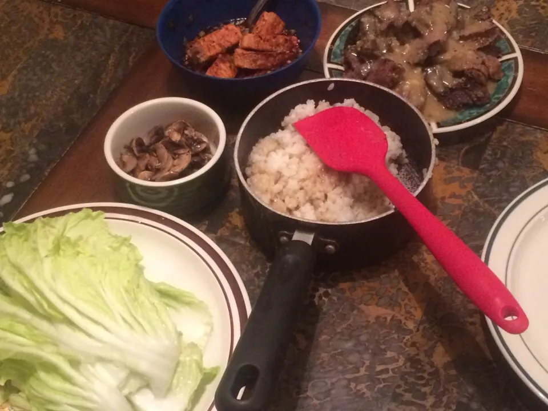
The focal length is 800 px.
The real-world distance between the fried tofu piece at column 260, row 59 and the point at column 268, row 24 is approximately 51 mm.
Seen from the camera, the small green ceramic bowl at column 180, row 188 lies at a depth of 691 mm.
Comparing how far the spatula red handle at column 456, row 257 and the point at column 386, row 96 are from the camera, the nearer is the spatula red handle at column 456, row 257.
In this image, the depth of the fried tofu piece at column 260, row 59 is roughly 797 mm.
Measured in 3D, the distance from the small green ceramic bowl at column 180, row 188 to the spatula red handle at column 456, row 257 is 250 mm.
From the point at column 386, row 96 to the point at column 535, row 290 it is 216 mm.
